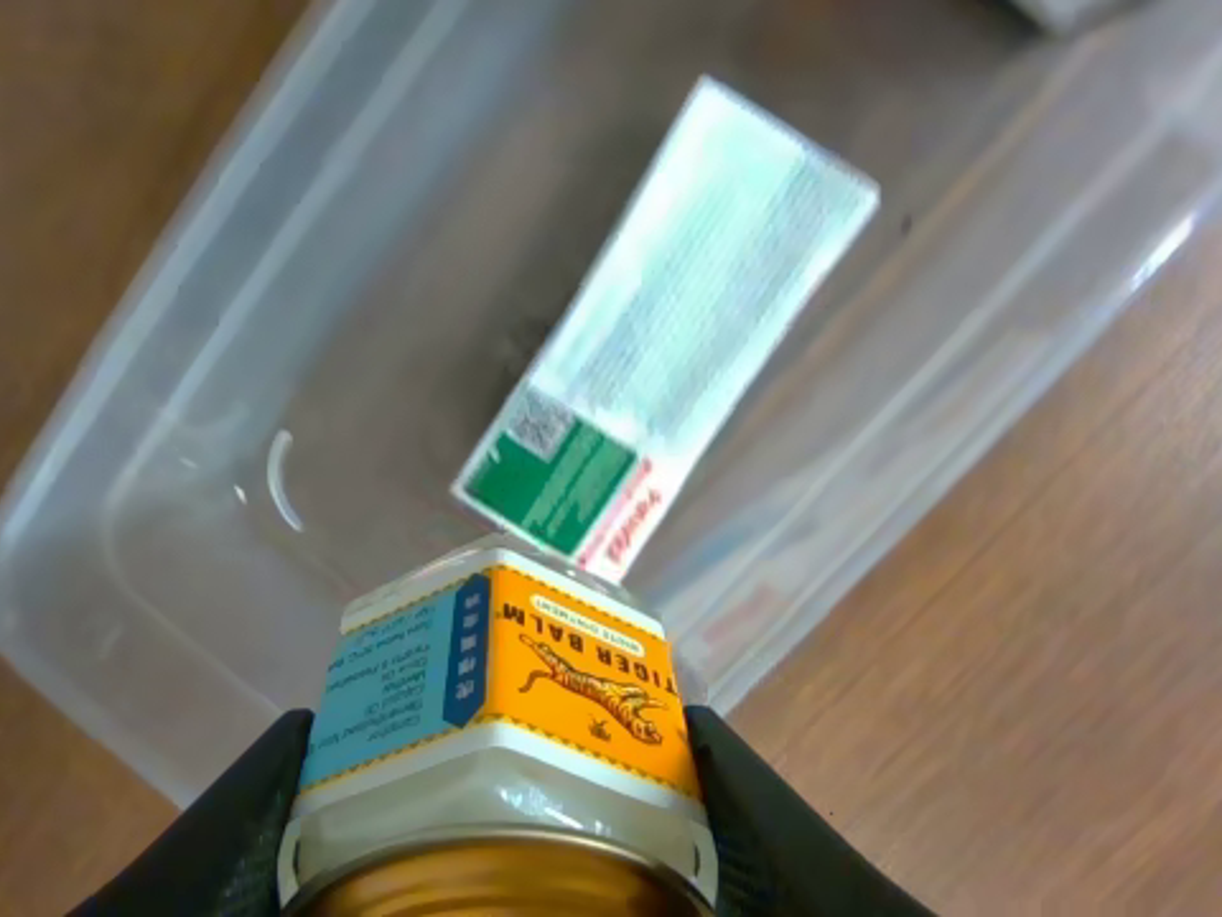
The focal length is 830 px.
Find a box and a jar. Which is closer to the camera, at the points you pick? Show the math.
Box: pixel (670, 317), depth ≈ 20.4 cm
Jar: pixel (500, 689), depth ≈ 7.5 cm
Compare the depths: 7.5 < 20.4
Closer: jar
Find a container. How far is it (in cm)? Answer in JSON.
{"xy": [110, 574], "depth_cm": 18.9}
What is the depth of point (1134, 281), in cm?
22.1
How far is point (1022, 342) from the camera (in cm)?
22.7
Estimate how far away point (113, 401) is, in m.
0.158
